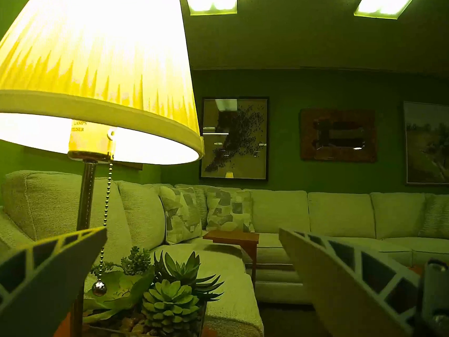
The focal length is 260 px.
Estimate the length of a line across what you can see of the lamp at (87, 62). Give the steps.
True size ≈ 20.9 cm
Edges: (26, 4), (191, 161)
Size in pixels = √((191 - 26)² + (161 - 4)²) = 228 px
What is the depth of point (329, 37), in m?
2.369
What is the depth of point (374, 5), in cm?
176.4
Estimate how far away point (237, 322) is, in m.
0.535
